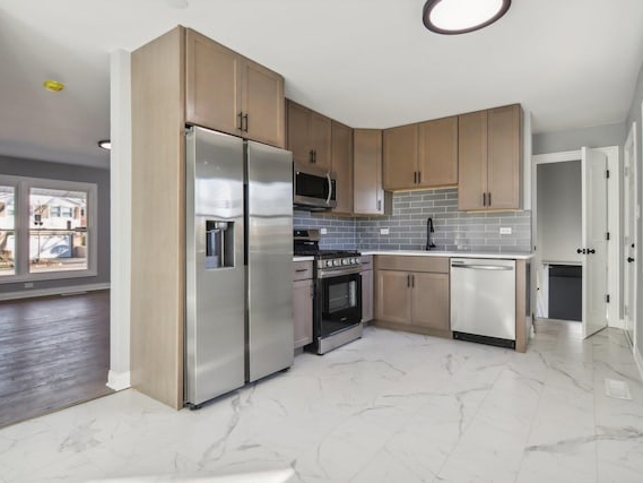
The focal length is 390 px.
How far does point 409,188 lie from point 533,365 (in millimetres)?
2217

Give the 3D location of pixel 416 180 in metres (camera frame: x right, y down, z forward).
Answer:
(1.07, -0.69, 4.38)

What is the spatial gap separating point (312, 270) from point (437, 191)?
6.85ft

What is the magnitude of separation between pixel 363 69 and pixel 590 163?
9.12 feet

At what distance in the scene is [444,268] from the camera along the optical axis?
153 inches

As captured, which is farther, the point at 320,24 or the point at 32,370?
the point at 32,370

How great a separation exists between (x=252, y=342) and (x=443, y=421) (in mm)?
1313

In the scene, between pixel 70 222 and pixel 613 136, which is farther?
pixel 70 222

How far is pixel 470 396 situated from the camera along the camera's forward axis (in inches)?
99.7

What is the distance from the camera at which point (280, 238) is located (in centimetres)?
290

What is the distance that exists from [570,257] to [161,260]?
611 cm

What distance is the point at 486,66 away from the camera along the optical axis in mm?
2922

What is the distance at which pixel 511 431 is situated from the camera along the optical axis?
208cm

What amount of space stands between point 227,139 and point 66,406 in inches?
76.5

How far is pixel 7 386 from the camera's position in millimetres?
2709

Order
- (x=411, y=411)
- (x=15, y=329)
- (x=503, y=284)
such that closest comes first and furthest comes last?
(x=411, y=411) < (x=503, y=284) < (x=15, y=329)

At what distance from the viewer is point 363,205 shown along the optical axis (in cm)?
457

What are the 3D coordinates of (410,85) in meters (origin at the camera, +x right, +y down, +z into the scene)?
(0.76, -1.33, 3.31)

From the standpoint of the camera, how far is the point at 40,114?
4.27 m

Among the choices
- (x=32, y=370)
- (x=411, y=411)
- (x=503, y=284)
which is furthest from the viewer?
(x=503, y=284)

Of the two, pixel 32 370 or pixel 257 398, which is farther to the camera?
pixel 32 370

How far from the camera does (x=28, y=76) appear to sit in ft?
10.5

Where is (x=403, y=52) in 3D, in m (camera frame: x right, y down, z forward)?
(0.58, -1.32, 2.71)
